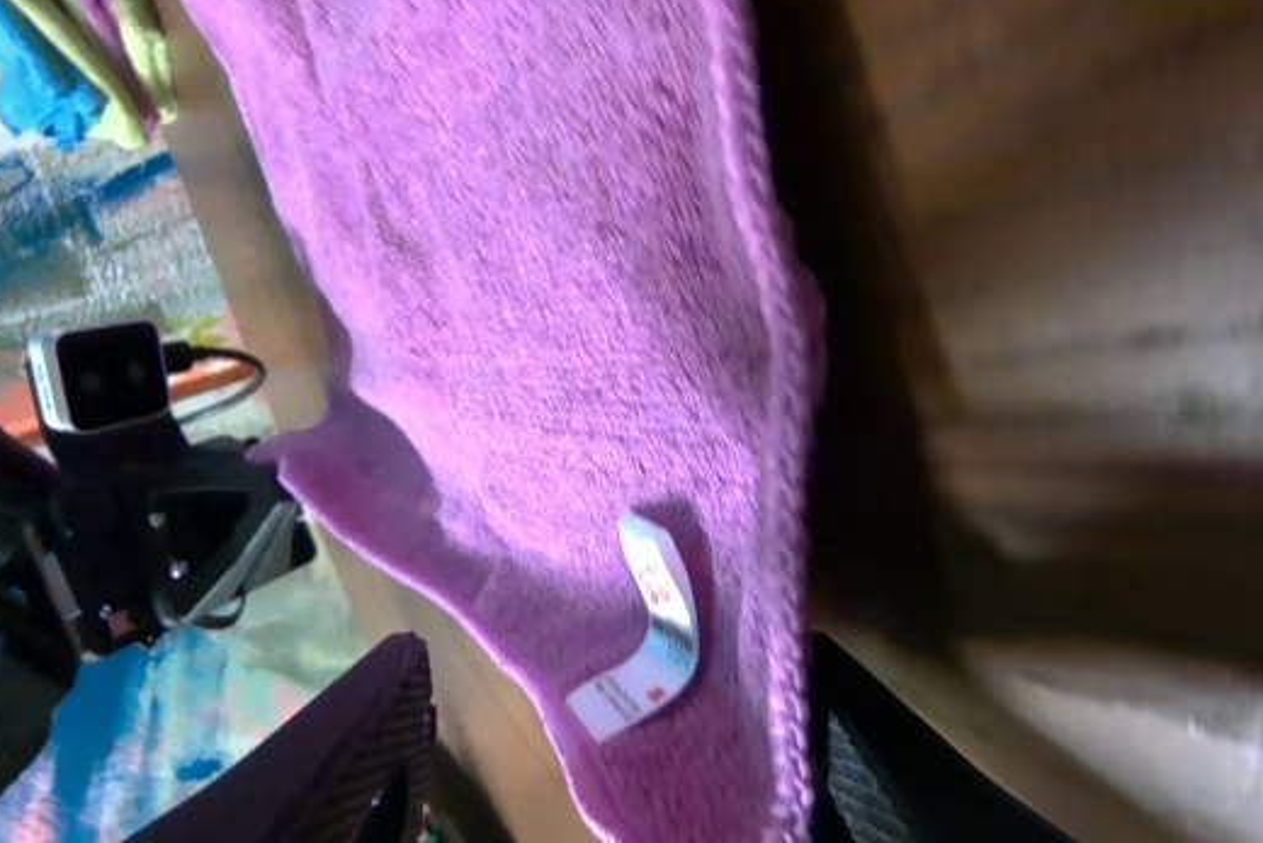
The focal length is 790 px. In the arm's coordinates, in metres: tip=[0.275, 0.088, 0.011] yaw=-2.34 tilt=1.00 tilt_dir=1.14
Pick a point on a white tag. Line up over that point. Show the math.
White tag: pixel (635, 688)
Where the gripper would land: (732, 606)
Gap right in the image ≈ -0.010 m
Gap up in the image ≈ -0.027 m
Image right, in the arm's axes = (cos(yaw), sin(yaw)) = (cos(-2.34), sin(-2.34)) = (-0.696, -0.718)
Image up, in the arm's axes = (-sin(yaw), cos(yaw)) = (0.718, -0.696)
Move = gap right × image right + gap up × image up = -0.010 × (-0.696, -0.718) + (-0.027) × (0.718, -0.696) = (-0.012, 0.026) m
Target = tip + move = (0.275, 0.088) + (-0.012, 0.026) = (0.263, 0.114) m
Length of the move = √((-0.012)² + 0.026²) = 0.029 m
Lined up to begin with (within 0.02 m)? 0.029 ≥ 0.02, so no
